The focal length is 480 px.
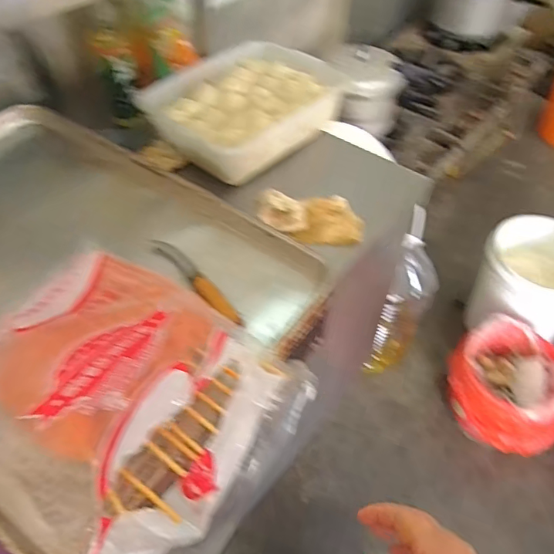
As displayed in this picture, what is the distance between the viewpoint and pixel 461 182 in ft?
6.332

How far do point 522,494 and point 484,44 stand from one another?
182.4 centimetres

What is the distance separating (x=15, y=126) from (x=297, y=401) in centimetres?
66.8

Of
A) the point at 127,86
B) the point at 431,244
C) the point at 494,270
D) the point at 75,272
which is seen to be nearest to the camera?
the point at 75,272

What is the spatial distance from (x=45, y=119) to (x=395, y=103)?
114.5cm

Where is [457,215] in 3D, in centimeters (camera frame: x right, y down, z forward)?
(72.9, -24.8, 195.6)

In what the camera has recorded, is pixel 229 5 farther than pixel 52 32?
Yes

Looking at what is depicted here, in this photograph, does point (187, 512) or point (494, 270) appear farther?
point (494, 270)

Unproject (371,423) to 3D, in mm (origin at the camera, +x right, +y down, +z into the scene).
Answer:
(277, 431, 1418)

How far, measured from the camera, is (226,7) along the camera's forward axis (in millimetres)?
1348

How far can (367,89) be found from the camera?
1538mm

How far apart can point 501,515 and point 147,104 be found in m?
1.318

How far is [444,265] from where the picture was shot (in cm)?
201.9

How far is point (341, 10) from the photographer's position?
1845mm

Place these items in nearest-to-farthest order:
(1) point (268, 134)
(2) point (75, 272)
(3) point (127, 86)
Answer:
(2) point (75, 272) → (1) point (268, 134) → (3) point (127, 86)

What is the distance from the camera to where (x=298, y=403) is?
439mm

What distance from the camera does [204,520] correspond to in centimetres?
38.5

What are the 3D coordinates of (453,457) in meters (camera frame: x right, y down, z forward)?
(0.492, 0.505, 1.349)

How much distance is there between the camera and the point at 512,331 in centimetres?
131.0

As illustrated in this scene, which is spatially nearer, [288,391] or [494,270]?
[288,391]

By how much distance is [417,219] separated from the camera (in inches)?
48.95

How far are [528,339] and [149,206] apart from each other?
107.8 cm

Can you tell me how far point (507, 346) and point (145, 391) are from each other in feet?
4.069
